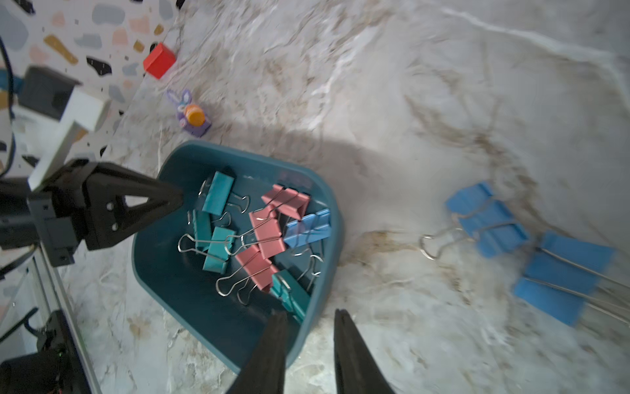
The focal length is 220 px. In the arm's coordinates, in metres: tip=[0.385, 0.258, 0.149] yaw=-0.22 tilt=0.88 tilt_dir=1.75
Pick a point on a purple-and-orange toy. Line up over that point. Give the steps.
Purple-and-orange toy: pixel (192, 116)
Where the gripper would land: (369, 297)
Error right in the image ≈ -0.234 m
Error up in the image ≈ 0.226 m
Image right, in the arm's axes = (cos(yaw), sin(yaw)) = (cos(-0.22), sin(-0.22)) = (0.976, -0.218)
Image up, in the arm's axes = (-sin(yaw), cos(yaw)) = (0.218, 0.976)
Move = error right × image right + error up × image up = -0.234 × (0.976, -0.218) + 0.226 × (0.218, 0.976) = (-0.179, 0.272) m
Goal = tip + move = (0.385, 0.258) + (-0.179, 0.272) = (0.206, 0.530) m
Distance to move = √((-0.179)² + 0.272²) = 0.326 m
Lined up before the move (within 0.02 m)? 0.326 ≥ 0.02, so no
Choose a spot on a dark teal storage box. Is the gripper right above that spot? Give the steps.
Dark teal storage box: pixel (190, 300)
Where the gripper would land: (369, 297)
Error right in the image ≈ -0.187 m
Error up in the image ≈ -0.008 m
Image right, in the arm's axes = (cos(yaw), sin(yaw)) = (cos(-0.22), sin(-0.22)) = (0.976, -0.218)
Image up, in the arm's axes = (-sin(yaw), cos(yaw)) = (0.218, 0.976)
Move = error right × image right + error up × image up = -0.187 × (0.976, -0.218) + (-0.008) × (0.218, 0.976) = (-0.184, 0.033) m
Goal = tip + move = (0.385, 0.258) + (-0.184, 0.033) = (0.201, 0.291) m
Distance to move = √((-0.184)² + 0.033²) = 0.187 m
Lined up (within 0.02 m)? 0.187 ≥ 0.02, so no
